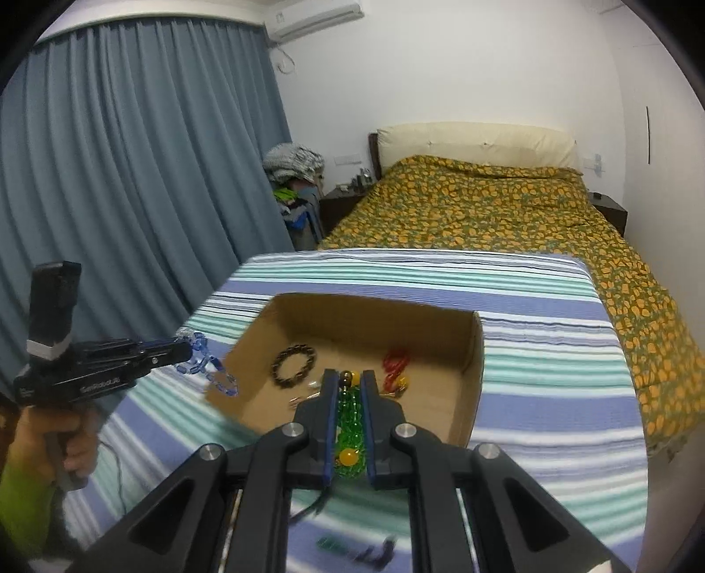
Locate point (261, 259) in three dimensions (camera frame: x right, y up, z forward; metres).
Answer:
(-0.243, 0.128, 0.737)

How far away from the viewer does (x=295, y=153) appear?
1963 millimetres

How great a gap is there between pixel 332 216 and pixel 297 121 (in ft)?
3.320

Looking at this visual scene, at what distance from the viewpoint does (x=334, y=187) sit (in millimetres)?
2388

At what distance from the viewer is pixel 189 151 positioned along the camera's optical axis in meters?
1.228

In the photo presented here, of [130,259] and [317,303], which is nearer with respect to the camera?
[317,303]

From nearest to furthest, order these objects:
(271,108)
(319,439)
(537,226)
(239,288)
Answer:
(319,439), (239,288), (537,226), (271,108)

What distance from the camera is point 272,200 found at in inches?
72.54

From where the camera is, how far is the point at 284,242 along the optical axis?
1.979m

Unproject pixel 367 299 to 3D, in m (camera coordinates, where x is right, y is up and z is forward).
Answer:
(0.025, 0.007, 0.333)

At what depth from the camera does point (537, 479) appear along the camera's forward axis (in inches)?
7.23

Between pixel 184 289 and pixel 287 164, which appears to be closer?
pixel 184 289

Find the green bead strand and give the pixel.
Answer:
(350,423)

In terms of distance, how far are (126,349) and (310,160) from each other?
2.285m

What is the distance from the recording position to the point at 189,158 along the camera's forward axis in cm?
124.2

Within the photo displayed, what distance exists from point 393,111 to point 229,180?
1.376 meters

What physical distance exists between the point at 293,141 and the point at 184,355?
261.1 centimetres

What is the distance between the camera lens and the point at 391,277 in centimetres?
52.6
